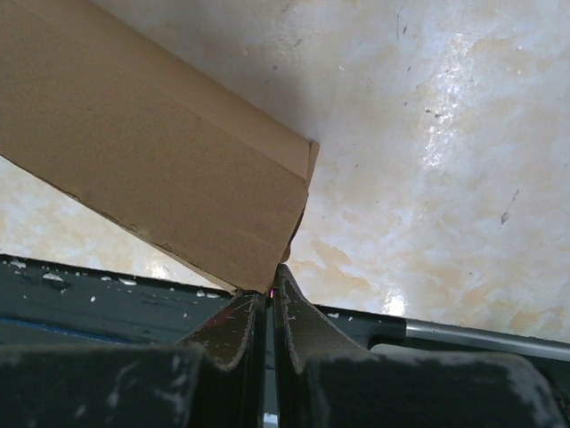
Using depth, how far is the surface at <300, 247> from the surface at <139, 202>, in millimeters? 137
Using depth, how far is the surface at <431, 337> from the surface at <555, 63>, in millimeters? 183
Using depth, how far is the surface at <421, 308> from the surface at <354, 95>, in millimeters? 151
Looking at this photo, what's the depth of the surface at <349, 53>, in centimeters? 20.3
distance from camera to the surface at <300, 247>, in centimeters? 25.8
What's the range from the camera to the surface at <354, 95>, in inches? 8.3
